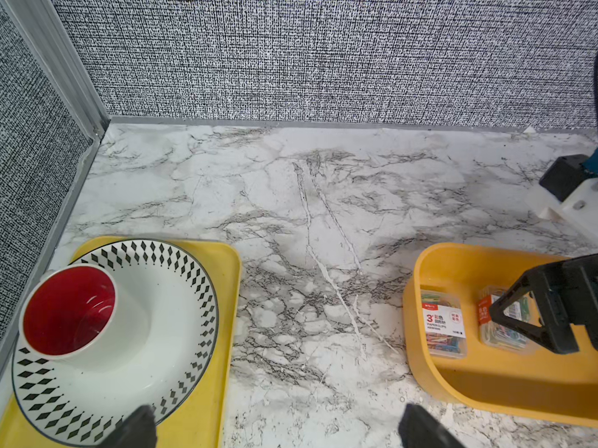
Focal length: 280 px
The lateral offset of the red label at (481,314) from the gripper fingertips is 0.24 meters to the right.
The depth of the red label at (481,314) is 0.34 meters.
